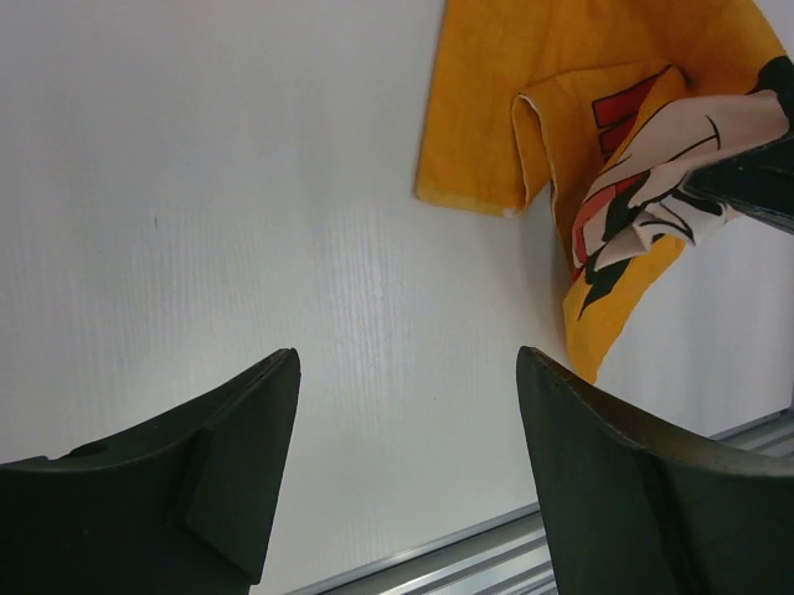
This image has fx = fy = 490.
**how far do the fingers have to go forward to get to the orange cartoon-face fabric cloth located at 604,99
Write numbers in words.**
thirty-one centimetres

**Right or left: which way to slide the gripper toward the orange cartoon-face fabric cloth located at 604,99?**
right

